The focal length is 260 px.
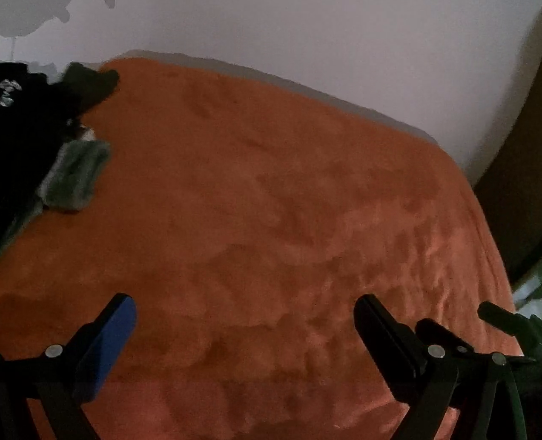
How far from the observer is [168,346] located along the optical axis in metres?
0.236

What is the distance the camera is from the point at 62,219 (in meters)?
0.285

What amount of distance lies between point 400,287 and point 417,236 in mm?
135

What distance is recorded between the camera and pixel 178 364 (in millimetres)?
227

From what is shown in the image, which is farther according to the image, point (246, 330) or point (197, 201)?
point (197, 201)

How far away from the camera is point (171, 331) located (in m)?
0.248

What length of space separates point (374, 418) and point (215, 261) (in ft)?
0.931

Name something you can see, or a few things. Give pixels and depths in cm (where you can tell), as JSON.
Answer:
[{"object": "pale wall", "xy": [311, 15]}, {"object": "orange blanket", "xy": [268, 207], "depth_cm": 40.5}, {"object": "dark wooden panel", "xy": [536, 151]}]

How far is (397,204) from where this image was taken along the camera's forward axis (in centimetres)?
49.4

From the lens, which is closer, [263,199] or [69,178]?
[69,178]

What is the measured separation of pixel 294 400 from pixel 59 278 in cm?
30.7

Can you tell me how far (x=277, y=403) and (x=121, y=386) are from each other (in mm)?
161

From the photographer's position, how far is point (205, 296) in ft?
0.943

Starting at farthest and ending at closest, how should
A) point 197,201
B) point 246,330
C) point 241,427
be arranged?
point 197,201 > point 246,330 > point 241,427

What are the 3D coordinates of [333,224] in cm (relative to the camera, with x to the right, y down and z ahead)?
(10.1, 0.7, 41.5)

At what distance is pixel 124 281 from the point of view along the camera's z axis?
26.6cm

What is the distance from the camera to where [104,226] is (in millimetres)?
301

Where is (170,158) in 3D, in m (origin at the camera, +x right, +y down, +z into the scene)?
(-0.173, -0.107, 0.421)
